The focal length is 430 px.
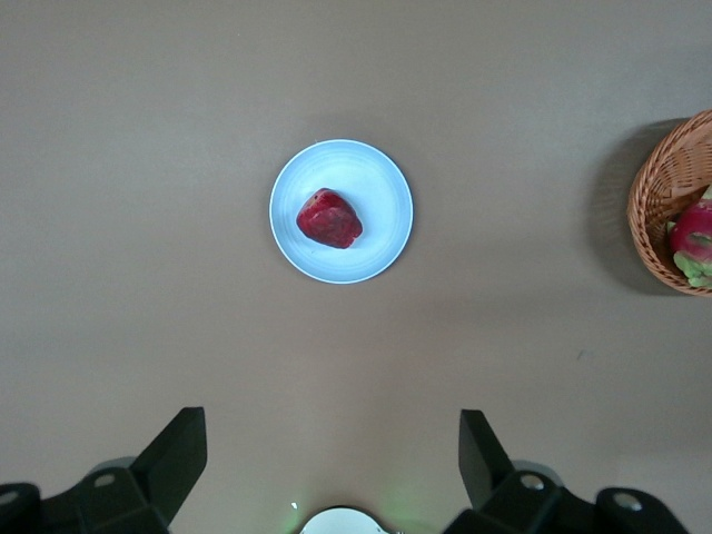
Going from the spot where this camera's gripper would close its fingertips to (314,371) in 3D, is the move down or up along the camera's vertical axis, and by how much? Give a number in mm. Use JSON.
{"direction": "down", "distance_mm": 90}

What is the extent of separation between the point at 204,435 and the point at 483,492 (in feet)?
0.31

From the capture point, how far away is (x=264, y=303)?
2.114 feet

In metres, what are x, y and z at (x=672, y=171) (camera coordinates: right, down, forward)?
(0.419, -0.134, 0.572)

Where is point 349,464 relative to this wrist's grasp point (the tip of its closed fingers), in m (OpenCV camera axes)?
(-0.005, 0.247, 0.525)

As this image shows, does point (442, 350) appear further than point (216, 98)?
Yes

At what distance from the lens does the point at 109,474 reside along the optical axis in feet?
0.35

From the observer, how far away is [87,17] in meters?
0.58

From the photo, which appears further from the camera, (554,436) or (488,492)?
(554,436)

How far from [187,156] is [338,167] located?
0.707 ft

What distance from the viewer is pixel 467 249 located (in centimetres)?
62.6

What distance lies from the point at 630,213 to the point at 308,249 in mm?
432

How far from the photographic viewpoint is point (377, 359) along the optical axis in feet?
2.16

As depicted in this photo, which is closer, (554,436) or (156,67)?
(156,67)

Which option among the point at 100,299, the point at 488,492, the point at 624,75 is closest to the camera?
the point at 488,492

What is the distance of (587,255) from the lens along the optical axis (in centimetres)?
62.5

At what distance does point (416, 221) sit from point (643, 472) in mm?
546

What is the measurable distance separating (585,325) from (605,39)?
399 millimetres

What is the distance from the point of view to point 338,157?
23.40 inches

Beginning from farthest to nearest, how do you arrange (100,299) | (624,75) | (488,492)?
(100,299), (624,75), (488,492)

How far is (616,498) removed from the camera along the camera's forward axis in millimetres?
97

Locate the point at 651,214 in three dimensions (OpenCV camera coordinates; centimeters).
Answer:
(40.4, -8.0, 59.2)

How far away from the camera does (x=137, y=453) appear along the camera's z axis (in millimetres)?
692

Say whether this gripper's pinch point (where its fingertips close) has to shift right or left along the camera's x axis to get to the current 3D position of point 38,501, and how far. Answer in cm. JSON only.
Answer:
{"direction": "left", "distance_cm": 6.7}

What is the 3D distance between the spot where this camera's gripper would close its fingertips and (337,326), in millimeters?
486

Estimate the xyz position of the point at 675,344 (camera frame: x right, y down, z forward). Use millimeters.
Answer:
(479, 110, 647)

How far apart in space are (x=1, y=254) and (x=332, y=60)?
1.846 feet
